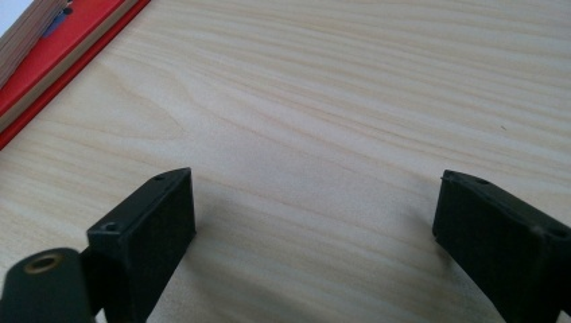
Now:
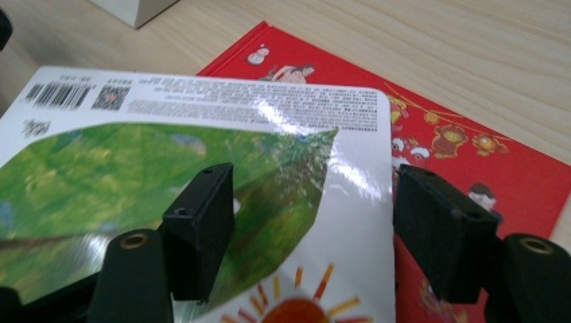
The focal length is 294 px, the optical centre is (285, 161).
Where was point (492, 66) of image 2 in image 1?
out of view
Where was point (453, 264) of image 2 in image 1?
on the gripper
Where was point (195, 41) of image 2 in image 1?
out of view
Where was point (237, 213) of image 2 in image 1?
on the gripper
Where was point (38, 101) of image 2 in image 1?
out of view
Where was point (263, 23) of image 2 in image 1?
out of view
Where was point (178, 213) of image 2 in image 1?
on the gripper
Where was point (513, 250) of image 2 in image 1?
on the gripper
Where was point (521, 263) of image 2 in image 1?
on the gripper
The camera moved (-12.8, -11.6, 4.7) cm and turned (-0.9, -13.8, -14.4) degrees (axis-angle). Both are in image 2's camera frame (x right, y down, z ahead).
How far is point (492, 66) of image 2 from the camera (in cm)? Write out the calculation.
Match in image 1: out of view, so can't triangulate
Depth: about 16.2 cm
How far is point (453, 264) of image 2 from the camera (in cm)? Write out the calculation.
Match in image 1: it moves with the camera, so can't triangulate
Depth: about 6.5 cm
